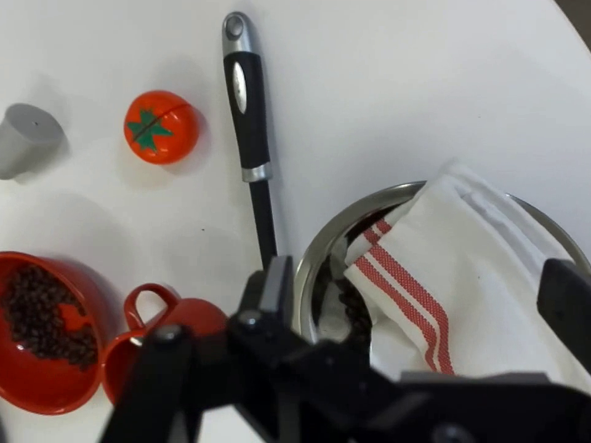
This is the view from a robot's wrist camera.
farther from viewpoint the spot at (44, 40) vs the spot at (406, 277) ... the spot at (44, 40)
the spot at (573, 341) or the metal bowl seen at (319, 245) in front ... the spot at (573, 341)
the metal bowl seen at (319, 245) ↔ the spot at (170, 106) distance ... 0.162 meters
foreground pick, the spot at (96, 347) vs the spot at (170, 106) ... the spot at (170, 106)
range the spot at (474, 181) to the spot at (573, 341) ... 0.129 meters
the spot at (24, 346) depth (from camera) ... 0.488 meters
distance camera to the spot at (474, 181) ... 0.247 meters
